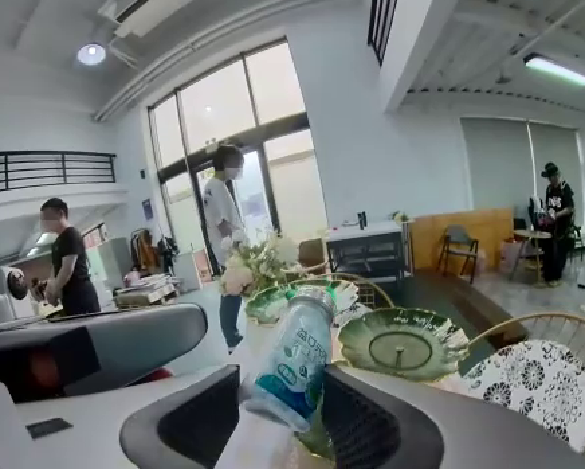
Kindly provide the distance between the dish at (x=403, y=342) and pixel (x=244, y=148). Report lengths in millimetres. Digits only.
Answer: 3945
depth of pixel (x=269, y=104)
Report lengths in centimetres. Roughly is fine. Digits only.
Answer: 346
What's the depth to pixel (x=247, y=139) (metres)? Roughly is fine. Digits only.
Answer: 3.61
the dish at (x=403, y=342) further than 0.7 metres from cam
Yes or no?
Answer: no
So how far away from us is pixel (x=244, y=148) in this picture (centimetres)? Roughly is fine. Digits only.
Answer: 364
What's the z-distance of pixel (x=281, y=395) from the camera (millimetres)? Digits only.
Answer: 72
